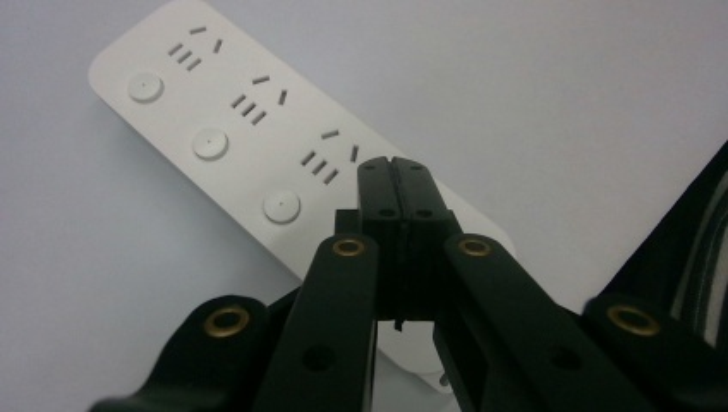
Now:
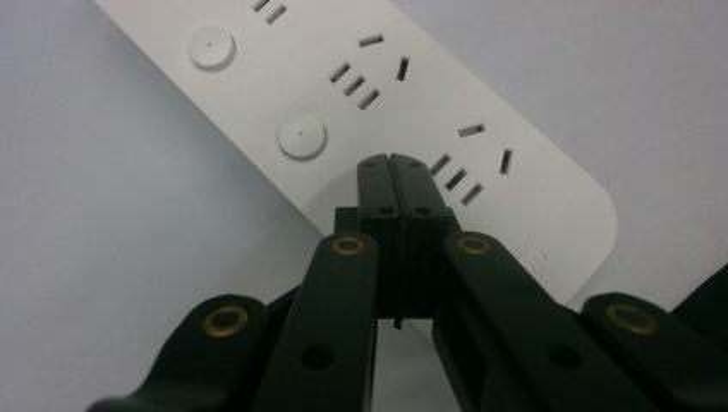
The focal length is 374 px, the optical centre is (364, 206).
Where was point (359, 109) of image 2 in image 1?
[324, 184]
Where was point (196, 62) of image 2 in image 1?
[198, 154]
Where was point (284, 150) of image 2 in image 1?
[268, 216]
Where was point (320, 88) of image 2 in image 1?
[293, 170]
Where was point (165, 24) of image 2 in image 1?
[174, 128]
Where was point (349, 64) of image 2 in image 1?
[315, 152]
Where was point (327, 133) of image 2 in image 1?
[300, 202]
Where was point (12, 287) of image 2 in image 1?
[24, 349]
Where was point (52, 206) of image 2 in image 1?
[65, 275]
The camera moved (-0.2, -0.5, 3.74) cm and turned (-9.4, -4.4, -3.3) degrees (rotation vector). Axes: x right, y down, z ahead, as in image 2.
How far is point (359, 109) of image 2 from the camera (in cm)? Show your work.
Match in image 1: (324, 184)
Lens distortion: small
Without the rotation = (324, 184) rotated by (9.4, 4.4, 3.3) degrees = (355, 120)
Shift in y = 120 - 109 = 11 px
Pixels from centre = 120 - 206 = -86 px
Depth = (focal length * move down - pixels from centre * move ahead) / shift = (374 * (-0.5) - (-86) * 3.74) / 11 = (-187 - (-321.64)) / 11 = 134.64 / 11 = 12.2 cm
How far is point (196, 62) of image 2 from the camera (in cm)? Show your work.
Match in image 1: (198, 154)
Lens distortion: small
Without the rotation = (198, 154) rotated by (9.4, 4.4, 3.3) degrees = (231, 83)
Shift in x = 231 - 196 = 35 px
Pixels from centre = 231 - 364 = -133 px
Depth = (focal length * move right - pixels from centre * move ahead) / shift = (374 * (-0.2) - (-133) * 3.74) / 35 = (-74.8 - (-497.42)) / 35 = 422.62 / 35 = 12.1 cm
